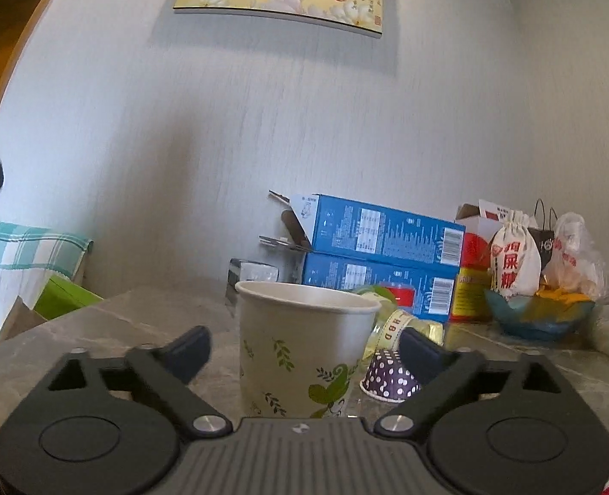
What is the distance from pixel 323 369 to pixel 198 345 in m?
0.05

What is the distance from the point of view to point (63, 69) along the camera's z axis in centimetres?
75.0

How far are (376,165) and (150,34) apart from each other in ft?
2.83

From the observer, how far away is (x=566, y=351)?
37.0 cm

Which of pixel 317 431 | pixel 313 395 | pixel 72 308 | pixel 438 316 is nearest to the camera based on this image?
pixel 317 431

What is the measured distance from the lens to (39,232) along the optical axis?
0.68 metres

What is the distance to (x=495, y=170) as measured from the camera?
0.94 m

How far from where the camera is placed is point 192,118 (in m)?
0.82

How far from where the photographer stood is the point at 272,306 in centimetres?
12.8

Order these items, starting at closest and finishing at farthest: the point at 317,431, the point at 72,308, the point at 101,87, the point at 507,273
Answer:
the point at 317,431 < the point at 72,308 < the point at 507,273 < the point at 101,87

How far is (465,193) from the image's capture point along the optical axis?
92.0 cm

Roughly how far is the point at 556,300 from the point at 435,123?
700 millimetres

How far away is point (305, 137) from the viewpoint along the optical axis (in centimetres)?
85.7

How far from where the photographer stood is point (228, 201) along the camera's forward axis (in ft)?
2.71

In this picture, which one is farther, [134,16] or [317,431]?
[134,16]

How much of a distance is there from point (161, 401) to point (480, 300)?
0.72 meters

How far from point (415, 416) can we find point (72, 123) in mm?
1126

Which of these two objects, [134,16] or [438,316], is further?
[134,16]

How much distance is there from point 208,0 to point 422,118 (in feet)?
2.67

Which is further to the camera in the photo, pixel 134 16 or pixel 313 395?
pixel 134 16

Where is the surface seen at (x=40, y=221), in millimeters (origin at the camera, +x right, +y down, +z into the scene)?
(-824, -87, 743)

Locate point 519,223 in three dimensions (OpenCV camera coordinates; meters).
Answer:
(0.441, -0.053, 0.546)

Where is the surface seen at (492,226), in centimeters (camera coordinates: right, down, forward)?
(52.3, -6.1, 77.8)
